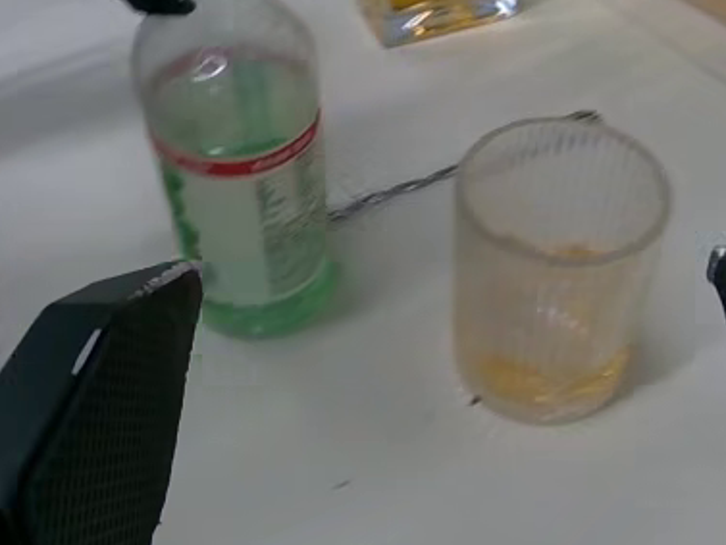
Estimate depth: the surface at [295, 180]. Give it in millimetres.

267

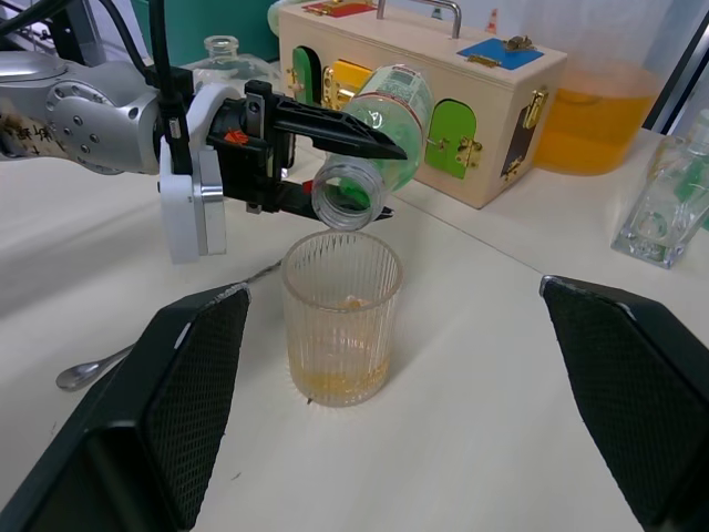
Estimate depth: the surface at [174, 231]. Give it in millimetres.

203

